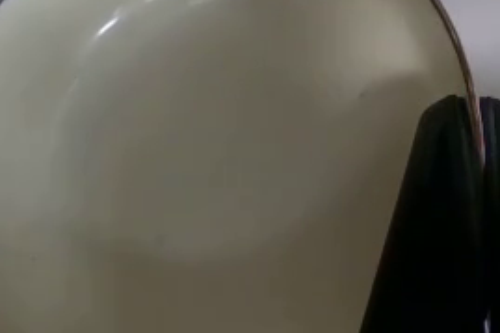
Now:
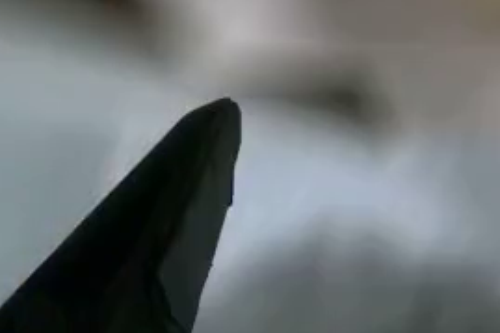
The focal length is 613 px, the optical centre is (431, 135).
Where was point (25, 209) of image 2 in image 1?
out of view
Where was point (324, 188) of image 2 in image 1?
out of view
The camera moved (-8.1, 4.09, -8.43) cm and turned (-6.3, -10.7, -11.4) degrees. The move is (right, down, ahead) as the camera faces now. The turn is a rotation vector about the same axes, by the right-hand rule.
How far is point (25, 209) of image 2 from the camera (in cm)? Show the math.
Same point in image 1: out of view, so can't triangulate
Estimated depth ≈ 64.5 cm
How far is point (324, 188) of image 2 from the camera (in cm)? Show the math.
Same point in image 1: out of view, so can't triangulate
Estimated depth ≈ 73.0 cm
